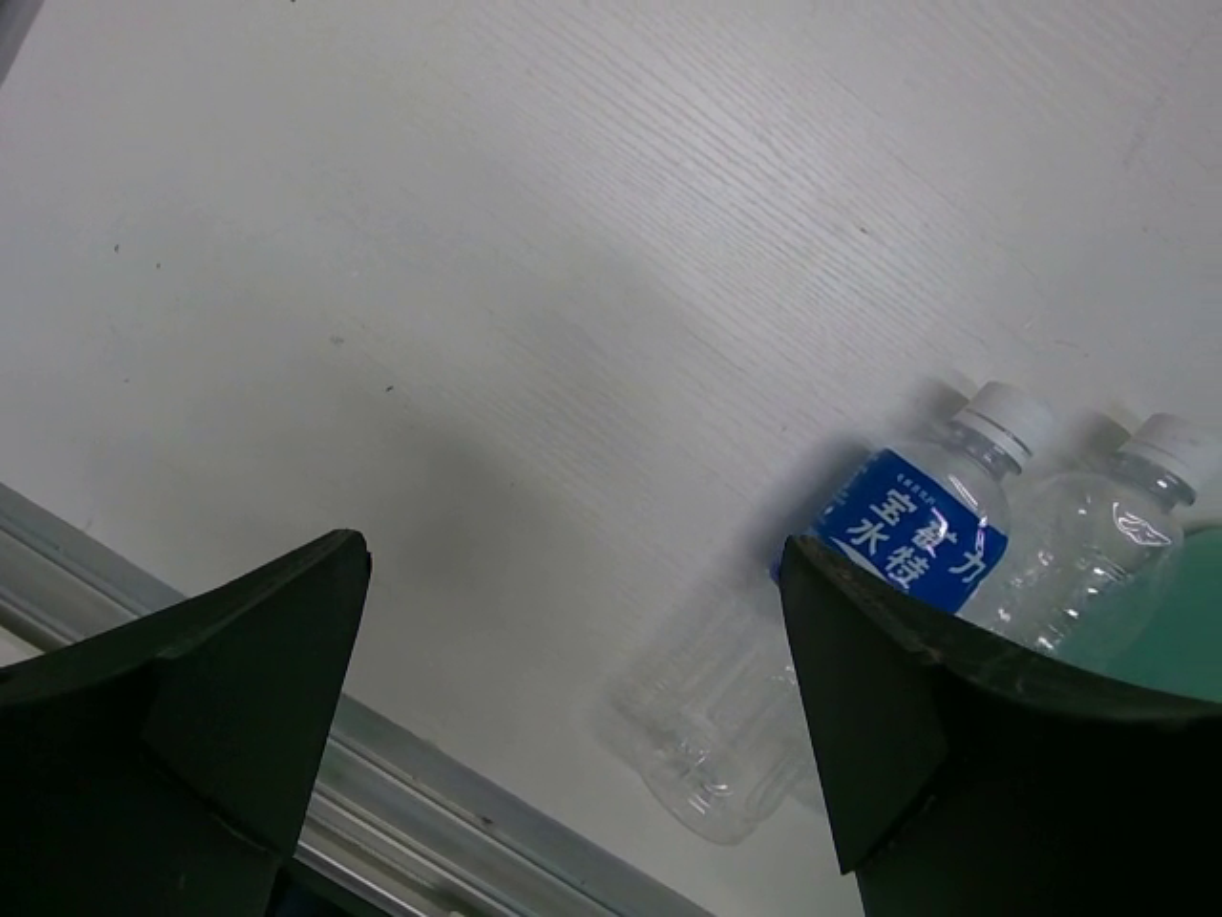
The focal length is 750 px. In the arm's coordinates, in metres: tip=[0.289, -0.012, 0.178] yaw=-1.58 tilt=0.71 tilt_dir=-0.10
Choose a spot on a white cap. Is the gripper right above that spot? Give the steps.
White cap: pixel (1169, 440)
Going straight down, the gripper lands at: (558, 433)
Offset right in the image ≈ 0.227 m
Offset up in the image ≈ 0.002 m
Image right, in the arm's axes = (cos(yaw), sin(yaw)) = (cos(-1.58), sin(-1.58)) = (-0.009, -1.000)
Image up, in the arm's axes = (-sin(yaw), cos(yaw)) = (1.000, -0.009)
Move = offset right × image right + offset up × image up = 0.227 × (-0.009, -1.000) + 0.002 × (1.000, -0.009) = (0.000, -0.227) m
Goal = tip + move = (0.289, -0.012) + (0.000, -0.227) = (0.289, -0.239) m
Distance to move = √(0.000² + (-0.227)²) = 0.227 m
Lined up (within 0.02 m)? 0.227 ≥ 0.02, so no
